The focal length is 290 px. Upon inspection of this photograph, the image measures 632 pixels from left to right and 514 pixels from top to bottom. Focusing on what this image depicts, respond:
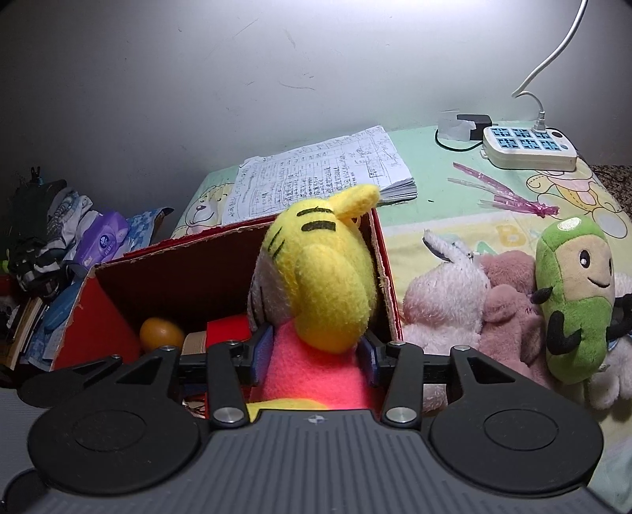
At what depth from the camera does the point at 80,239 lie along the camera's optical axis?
0.492 m

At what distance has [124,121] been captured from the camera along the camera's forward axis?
518mm

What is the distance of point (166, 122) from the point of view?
532 mm

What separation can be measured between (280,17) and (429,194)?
0.396 metres

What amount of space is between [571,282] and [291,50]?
53.0cm

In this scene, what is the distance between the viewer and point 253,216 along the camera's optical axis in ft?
1.412

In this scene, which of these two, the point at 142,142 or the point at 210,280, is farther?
the point at 142,142

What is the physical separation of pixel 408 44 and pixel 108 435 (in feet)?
1.935

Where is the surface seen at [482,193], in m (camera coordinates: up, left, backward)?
(0.088, -0.233, -0.366)

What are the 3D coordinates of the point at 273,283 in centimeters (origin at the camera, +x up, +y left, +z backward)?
(-1.2, 2.0, -13.0)

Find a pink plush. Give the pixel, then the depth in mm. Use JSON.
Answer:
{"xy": [509, 308], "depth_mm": 183}

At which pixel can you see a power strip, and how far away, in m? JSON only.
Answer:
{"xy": [529, 148], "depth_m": 0.359}

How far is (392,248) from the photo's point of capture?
34.5cm

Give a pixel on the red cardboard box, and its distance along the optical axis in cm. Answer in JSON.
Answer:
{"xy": [114, 328], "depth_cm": 26.9}

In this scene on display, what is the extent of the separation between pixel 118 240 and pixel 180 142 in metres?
0.259

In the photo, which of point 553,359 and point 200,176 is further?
point 200,176

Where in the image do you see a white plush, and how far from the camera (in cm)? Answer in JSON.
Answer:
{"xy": [446, 300], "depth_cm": 20.4}

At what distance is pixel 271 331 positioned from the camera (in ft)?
0.417

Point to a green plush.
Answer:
[572, 300]

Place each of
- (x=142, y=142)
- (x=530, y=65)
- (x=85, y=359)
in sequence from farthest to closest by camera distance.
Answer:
(x=142, y=142) > (x=530, y=65) > (x=85, y=359)

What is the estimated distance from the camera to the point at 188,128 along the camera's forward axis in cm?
54.8

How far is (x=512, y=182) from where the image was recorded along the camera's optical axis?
0.368 meters
